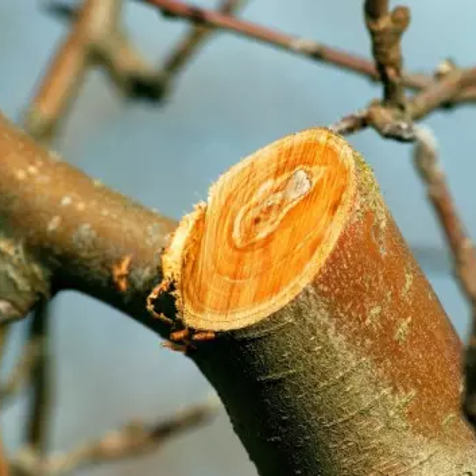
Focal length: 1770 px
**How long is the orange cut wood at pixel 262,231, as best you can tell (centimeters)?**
Around 7.0 centimetres.

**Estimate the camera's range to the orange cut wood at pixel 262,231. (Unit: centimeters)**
Around 51.5 centimetres.

